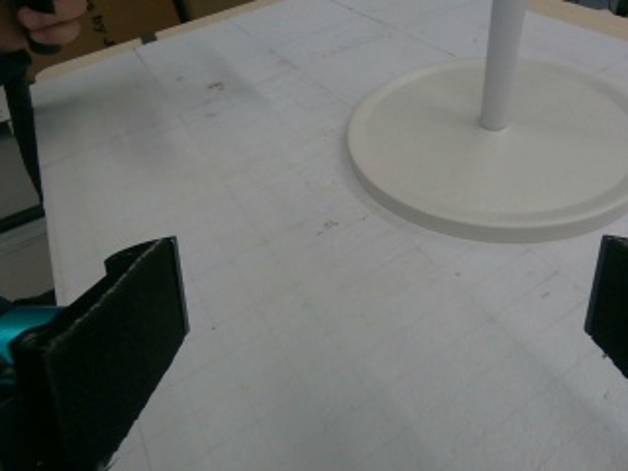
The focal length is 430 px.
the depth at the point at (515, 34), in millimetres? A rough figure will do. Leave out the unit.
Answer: 243
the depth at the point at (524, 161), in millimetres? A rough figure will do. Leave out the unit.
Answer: 254
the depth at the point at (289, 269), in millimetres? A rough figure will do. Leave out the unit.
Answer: 243
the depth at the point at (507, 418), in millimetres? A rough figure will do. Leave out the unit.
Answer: 168
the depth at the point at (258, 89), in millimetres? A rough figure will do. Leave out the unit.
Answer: 406
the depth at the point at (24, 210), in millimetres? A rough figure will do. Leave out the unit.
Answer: 1380
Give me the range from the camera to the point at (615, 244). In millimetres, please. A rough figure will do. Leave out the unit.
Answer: 79
